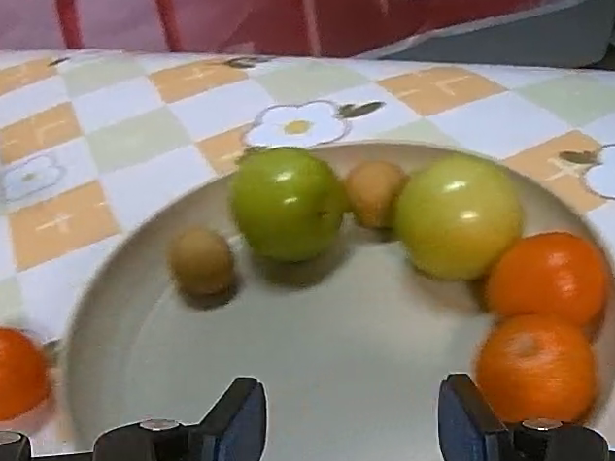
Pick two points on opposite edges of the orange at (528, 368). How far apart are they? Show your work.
Physical span ~ 3.7 cm
Edges: (475, 369), (595, 367)
Apparent span = sqrt((595 - 475)**2 + (369 - 367)**2) = 120 px
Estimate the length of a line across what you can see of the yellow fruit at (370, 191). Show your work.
Physical span ~ 2.7 cm
Edges: (359, 224), (381, 161)
Apparent span = sqrt((381 - 359)**2 + (224 - 161)**2) = 67 px
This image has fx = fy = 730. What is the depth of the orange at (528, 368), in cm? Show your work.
Distance from the camera = focal length * physical span / apparent span = 730 * 3.7 / 120 = 22.5 cm
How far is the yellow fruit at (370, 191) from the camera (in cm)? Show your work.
Distance from the camera = focal length * physical span / apparent span = 730 * 2.7 / 67 = 29.4 cm
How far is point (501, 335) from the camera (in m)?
0.217
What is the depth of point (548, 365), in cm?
20.5
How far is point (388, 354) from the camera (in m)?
0.254
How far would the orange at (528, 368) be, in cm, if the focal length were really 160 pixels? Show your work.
Distance from the camera = focal length * physical span / apparent span = 160 * 3.7 / 120 = 4.9 cm
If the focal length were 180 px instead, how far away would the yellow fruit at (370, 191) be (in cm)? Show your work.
Distance from the camera = focal length * physical span / apparent span = 180 * 2.7 / 67 = 7.3 cm
